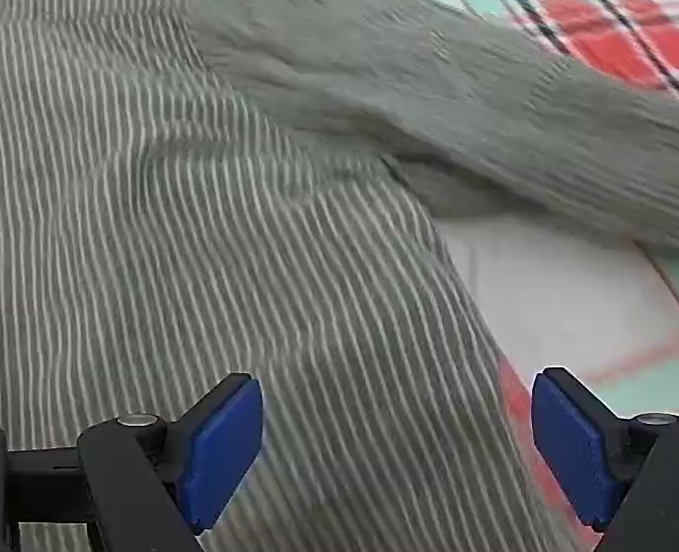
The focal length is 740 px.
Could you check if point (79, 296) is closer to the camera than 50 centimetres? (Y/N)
Y
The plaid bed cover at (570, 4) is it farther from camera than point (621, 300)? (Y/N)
Y
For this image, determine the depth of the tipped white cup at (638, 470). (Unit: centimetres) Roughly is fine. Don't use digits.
not in the image
